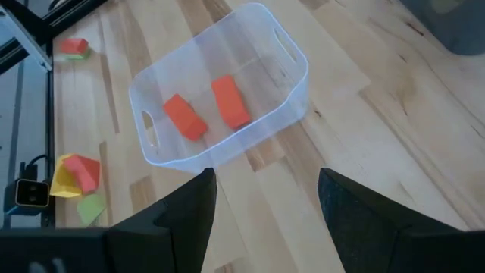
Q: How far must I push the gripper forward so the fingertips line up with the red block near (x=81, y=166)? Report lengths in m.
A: 0.231
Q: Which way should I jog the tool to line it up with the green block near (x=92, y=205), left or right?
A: left
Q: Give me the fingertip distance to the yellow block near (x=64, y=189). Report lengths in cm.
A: 38.3
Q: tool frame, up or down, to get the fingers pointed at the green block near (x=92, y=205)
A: down
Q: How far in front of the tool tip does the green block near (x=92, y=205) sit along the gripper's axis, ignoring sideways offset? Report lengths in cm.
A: 19.8
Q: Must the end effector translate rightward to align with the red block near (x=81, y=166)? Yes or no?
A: No
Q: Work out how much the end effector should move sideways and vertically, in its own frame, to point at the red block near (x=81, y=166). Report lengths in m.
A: left by 0.258, down by 0.112
